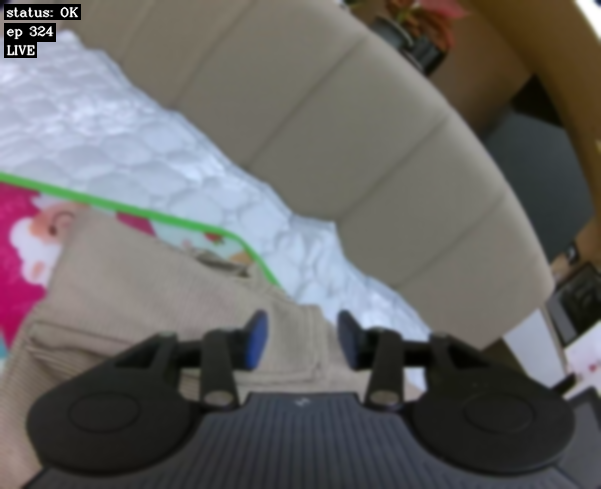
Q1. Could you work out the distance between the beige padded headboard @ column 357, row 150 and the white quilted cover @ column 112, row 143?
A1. Going straight from the beige padded headboard @ column 357, row 150 to the white quilted cover @ column 112, row 143 covers 36.5 cm.

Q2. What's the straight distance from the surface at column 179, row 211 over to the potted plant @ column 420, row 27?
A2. A straight line from the surface at column 179, row 211 to the potted plant @ column 420, row 27 would be 58.0 cm long.

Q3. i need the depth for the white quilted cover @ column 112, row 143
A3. The camera sees the white quilted cover @ column 112, row 143 at a depth of 29.5 cm.

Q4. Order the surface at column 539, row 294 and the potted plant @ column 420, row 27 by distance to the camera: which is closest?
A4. Of the surface at column 539, row 294 and the potted plant @ column 420, row 27, nearest the camera position is the potted plant @ column 420, row 27.

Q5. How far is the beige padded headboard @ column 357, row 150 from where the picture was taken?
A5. Looking through the camera, the beige padded headboard @ column 357, row 150 is about 42.6 cm away.

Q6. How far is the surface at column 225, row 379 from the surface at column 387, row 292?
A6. The surface at column 225, row 379 and the surface at column 387, row 292 sit about 49.3 cm from each other.

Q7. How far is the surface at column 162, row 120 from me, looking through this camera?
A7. Looking through the camera, the surface at column 162, row 120 is about 38.6 cm away.

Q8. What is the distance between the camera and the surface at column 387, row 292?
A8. The distance between the camera and the surface at column 387, row 292 comes out to 52.3 cm.

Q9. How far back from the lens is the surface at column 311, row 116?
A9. The image puts the surface at column 311, row 116 at a depth of 41.0 cm.

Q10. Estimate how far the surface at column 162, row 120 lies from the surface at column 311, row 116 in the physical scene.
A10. The surface at column 162, row 120 lies at a distance from the surface at column 311, row 116 of about 24.4 cm.

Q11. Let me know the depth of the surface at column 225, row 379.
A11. The distance between the camera and the surface at column 225, row 379 comes out to 6.9 cm.

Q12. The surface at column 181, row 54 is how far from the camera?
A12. Measured from the camera, the surface at column 181, row 54 is 37.7 cm away.

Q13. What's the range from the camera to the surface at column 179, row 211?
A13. The surface at column 179, row 211 sits 31.3 cm from the camera.

